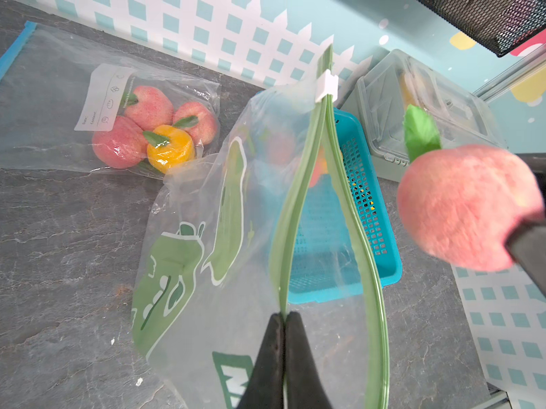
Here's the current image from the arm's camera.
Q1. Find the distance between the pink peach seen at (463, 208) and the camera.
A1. 11.0 centimetres

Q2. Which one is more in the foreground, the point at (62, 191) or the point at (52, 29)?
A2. The point at (62, 191)

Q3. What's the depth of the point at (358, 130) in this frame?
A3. 51.4 centimetres

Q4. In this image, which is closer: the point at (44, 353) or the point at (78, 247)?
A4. The point at (44, 353)

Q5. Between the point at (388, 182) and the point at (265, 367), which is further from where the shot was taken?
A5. The point at (388, 182)

